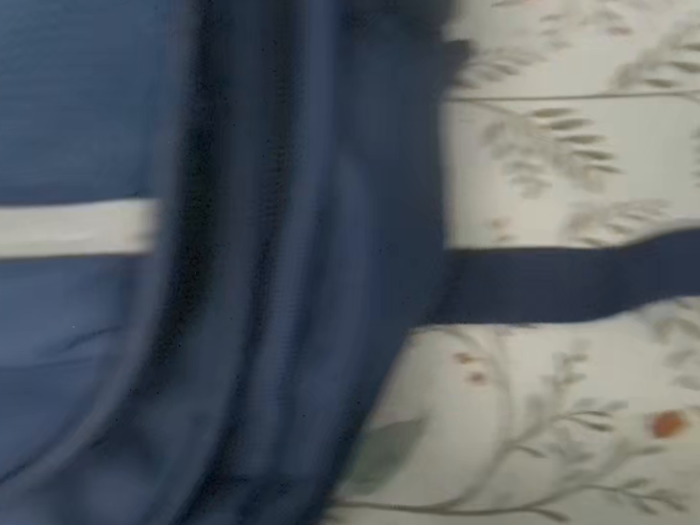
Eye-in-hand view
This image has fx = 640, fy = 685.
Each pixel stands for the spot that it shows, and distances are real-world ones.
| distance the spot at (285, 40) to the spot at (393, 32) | 3.1cm |
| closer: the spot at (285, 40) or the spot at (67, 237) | the spot at (67, 237) |
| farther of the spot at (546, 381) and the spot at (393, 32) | the spot at (546, 381) |
